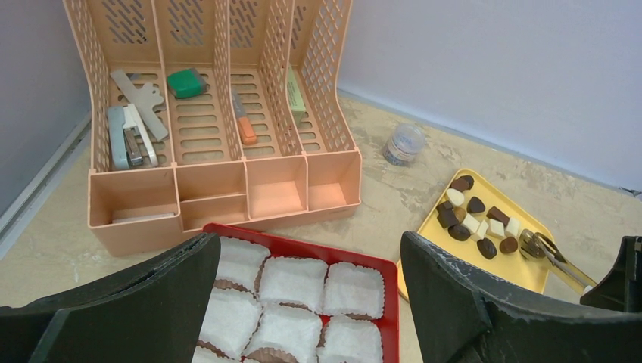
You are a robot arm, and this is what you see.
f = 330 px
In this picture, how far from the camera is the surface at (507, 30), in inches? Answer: ~20.9in
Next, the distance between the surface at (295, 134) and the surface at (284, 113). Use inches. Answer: ~2.4in
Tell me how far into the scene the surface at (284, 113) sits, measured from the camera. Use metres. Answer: ~0.493m
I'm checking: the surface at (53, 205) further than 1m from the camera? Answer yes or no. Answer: no
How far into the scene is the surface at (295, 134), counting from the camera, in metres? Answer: ~0.451m
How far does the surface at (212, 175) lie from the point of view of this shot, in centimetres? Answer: ~40.2cm
